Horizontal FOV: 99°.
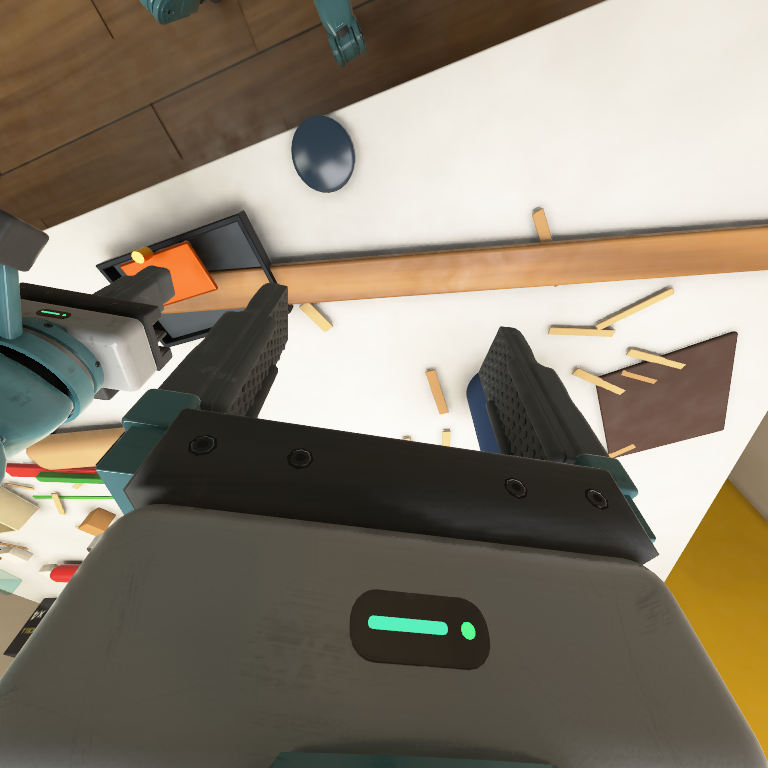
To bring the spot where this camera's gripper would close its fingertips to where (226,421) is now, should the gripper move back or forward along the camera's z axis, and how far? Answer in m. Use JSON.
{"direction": "back", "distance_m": 0.087}

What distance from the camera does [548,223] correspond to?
14.52 inches

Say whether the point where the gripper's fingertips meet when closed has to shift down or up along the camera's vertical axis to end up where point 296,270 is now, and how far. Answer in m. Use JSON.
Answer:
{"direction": "up", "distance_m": 0.111}

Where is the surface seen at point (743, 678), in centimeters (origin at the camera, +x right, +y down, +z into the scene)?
(137.2, 112.4, 123.6)

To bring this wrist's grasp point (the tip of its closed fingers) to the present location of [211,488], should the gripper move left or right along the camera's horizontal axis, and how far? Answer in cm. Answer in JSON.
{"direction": "left", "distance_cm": 3.2}

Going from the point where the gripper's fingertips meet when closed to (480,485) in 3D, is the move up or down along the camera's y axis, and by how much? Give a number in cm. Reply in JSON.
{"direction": "down", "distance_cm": 4.4}

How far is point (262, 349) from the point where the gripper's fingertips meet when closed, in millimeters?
64

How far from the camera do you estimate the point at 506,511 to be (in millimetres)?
61

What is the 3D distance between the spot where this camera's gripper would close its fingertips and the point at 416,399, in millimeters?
399

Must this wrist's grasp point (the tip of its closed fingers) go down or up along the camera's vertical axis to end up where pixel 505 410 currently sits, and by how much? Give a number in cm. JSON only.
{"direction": "down", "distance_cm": 3.4}

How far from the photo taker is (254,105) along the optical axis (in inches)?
34.53

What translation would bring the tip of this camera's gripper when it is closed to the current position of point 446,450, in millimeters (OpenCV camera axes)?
(10, 38, -82)

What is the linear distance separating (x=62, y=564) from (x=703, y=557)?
8.468ft

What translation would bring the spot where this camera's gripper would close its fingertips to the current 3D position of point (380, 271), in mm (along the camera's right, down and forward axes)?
(-8, -110, 234)

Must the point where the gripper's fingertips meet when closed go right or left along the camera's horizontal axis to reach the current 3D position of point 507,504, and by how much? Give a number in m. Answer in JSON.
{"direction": "right", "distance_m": 0.020}

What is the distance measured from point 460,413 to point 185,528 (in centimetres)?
54.0

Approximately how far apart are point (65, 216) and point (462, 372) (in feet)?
4.609

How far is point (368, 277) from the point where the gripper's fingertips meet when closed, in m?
0.261

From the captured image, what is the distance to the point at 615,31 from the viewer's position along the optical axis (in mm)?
274

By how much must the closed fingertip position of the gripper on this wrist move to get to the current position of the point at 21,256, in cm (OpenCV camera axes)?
(-18.6, -4.0, 1.2)
